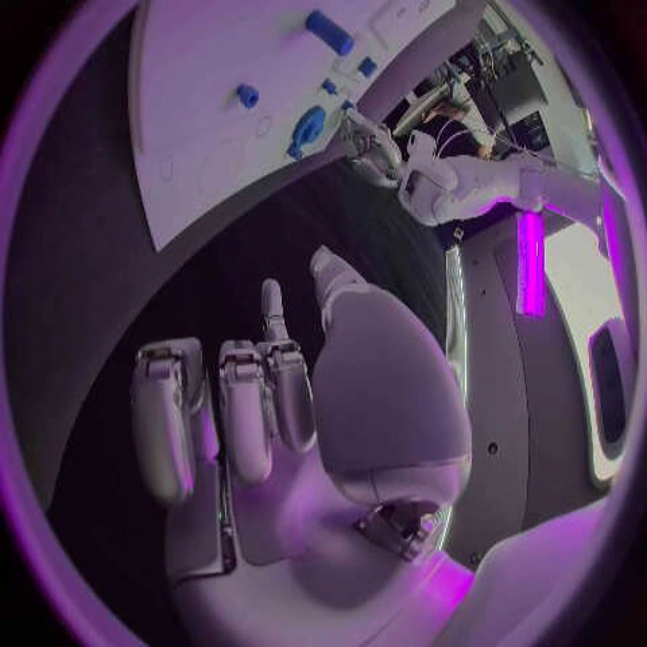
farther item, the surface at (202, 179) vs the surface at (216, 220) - The surface at (216, 220).
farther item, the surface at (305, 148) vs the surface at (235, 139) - The surface at (305, 148).
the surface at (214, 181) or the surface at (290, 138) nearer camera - The surface at (214, 181).
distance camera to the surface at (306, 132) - 0.21 metres.
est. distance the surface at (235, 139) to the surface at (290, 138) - 0.12 metres.
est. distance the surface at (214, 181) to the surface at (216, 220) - 0.10 metres.
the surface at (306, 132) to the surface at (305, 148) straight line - 0.08 metres.
